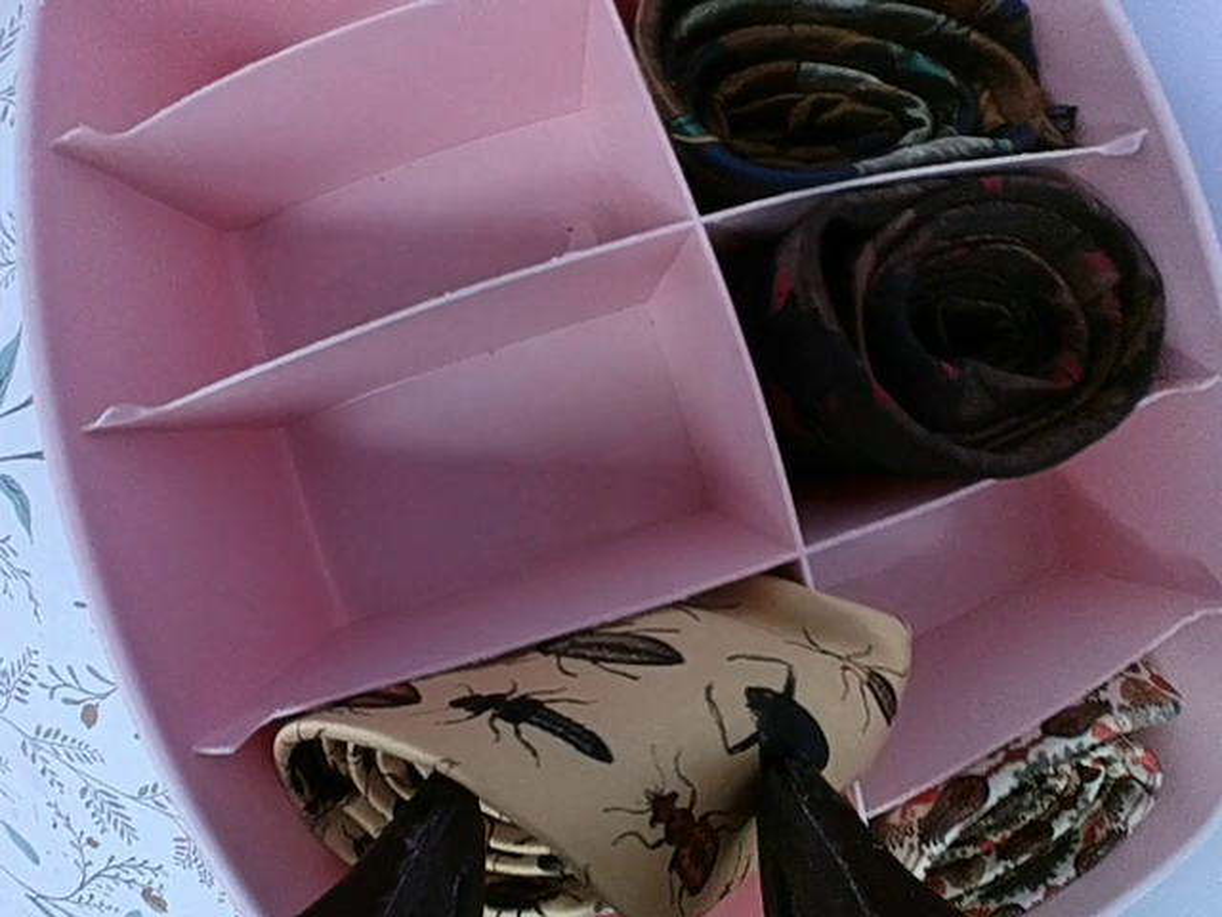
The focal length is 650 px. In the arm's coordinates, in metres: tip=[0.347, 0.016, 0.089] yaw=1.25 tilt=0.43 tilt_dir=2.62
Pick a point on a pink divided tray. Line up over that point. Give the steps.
Pink divided tray: at (384, 323)
Spot straight below the gripper: (623, 787)
Offset right in the picture ≈ -0.037 m
Offset up in the picture ≈ 0.075 m
Picture right, in the arm's axes = (cos(yaw), sin(yaw)) = (cos(1.25), sin(1.25)) = (0.315, 0.949)
Picture up, in the arm's axes = (-sin(yaw), cos(yaw)) = (-0.949, 0.315)
Move = offset right × picture right + offset up × picture up = -0.037 × (0.315, 0.949) + 0.075 × (-0.949, 0.315) = (-0.083, -0.011) m
Target = tip + move = (0.347, 0.016) + (-0.083, -0.011) = (0.264, 0.005) m
Distance to move = √((-0.083)² + (-0.011)²) = 0.084 m
Lined up already (within 0.02 m)? 0.084 ≥ 0.02, so no
